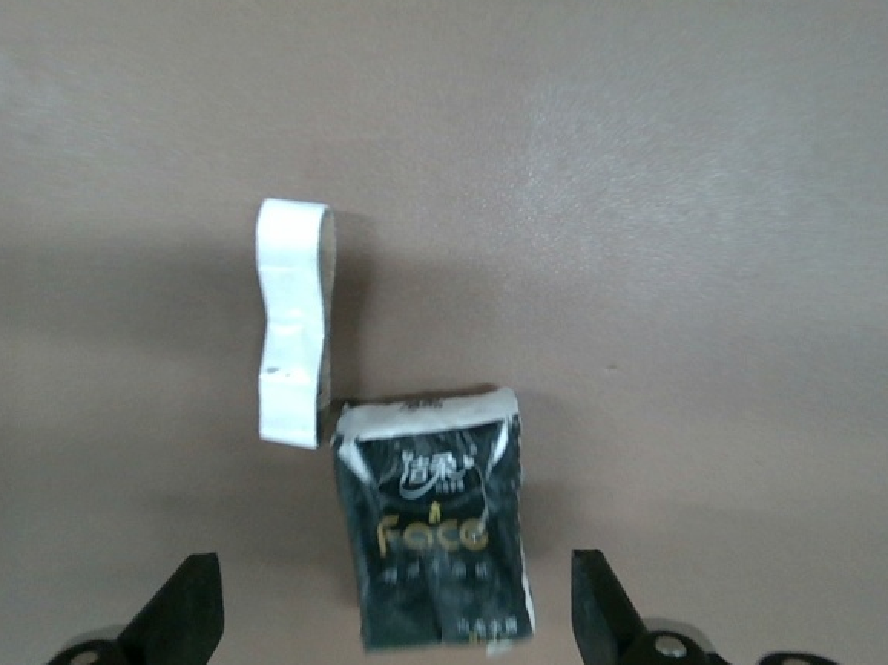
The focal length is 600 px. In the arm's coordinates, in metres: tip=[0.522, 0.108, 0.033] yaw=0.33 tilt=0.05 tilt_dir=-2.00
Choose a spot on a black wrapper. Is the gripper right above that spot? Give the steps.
Black wrapper: at (436, 515)
Spot straight below the gripper: (397, 559)
Offset right in the picture ~ 0.011 m
Offset up in the picture ~ 0.013 m
Picture right, in the arm's axes = (cos(yaw), sin(yaw)) = (cos(0.33), sin(0.33)) = (0.946, 0.324)
Picture up, in the arm's axes = (-sin(yaw), cos(yaw)) = (-0.324, 0.946)
Move = offset right * picture right + offset up * picture up = 0.011 * (0.946, 0.324) + 0.013 * (-0.324, 0.946) = (0.006, 0.016) m
Goal = tip + move = (0.522, 0.108) + (0.006, 0.016) = (0.528, 0.124) m
Distance to move = sqrt(0.006**2 + 0.016**2) = 0.017 m
Lined up (within 0.02 m)? 0.017 < 0.02, so yes
